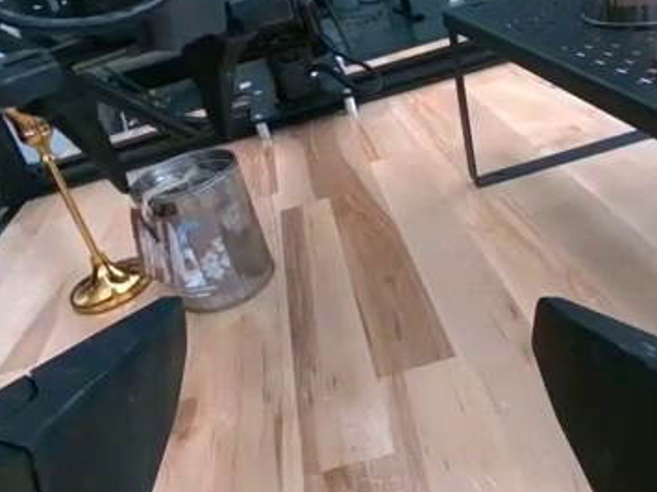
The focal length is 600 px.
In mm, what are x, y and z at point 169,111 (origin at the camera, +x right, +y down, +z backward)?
(-193, -163, -712)

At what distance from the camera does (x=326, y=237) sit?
46.3 cm

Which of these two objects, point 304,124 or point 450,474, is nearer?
point 450,474

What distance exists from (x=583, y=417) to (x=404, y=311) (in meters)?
0.271

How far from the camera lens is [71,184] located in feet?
2.392

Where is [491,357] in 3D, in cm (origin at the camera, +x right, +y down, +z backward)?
(8.4, 5.8, -31.3)

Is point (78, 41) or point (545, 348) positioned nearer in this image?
point (545, 348)

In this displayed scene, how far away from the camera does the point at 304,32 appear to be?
0.671 metres

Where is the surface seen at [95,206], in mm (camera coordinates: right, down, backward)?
(-258, -44, -653)

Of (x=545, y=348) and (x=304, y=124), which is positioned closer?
(x=545, y=348)

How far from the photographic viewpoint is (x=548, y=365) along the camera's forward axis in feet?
0.336

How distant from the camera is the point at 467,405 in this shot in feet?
0.958

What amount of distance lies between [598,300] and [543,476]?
0.117 metres

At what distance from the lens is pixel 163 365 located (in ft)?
0.301

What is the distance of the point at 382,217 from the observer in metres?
0.470

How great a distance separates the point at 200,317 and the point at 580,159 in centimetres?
31.2

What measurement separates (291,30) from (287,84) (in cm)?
6.3

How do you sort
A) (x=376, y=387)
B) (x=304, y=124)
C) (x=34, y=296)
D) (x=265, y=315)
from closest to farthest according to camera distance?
(x=376, y=387), (x=265, y=315), (x=34, y=296), (x=304, y=124)

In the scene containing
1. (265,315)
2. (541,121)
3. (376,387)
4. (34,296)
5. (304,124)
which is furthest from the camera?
(304,124)

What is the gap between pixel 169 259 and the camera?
1.296ft

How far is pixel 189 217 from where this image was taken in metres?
0.381

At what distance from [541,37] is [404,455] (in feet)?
0.703

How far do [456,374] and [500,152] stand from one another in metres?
0.259
